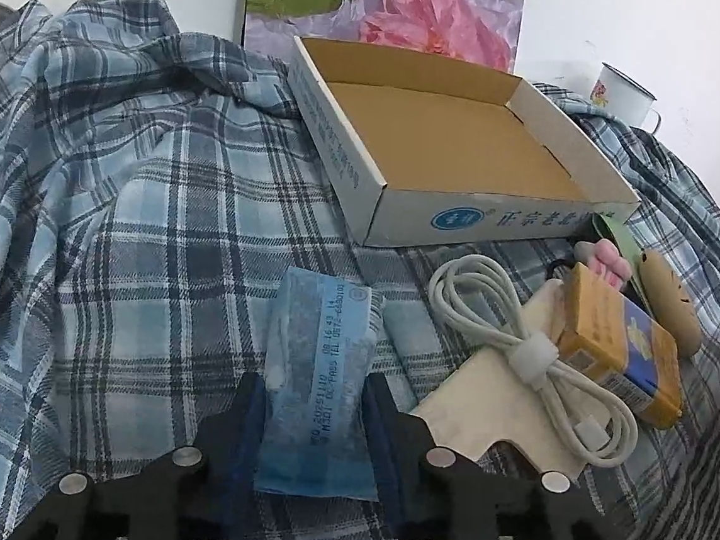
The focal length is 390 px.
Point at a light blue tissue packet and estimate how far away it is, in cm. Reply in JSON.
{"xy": [325, 326], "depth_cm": 12.0}
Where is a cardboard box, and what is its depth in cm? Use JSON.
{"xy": [433, 150], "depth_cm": 25.3}
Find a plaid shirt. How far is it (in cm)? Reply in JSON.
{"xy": [67, 292], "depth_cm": 14.2}
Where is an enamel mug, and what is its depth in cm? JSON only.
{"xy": [615, 101], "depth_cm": 39.1}
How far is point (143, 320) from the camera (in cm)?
14.9
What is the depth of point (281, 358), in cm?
11.7
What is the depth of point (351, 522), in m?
0.112
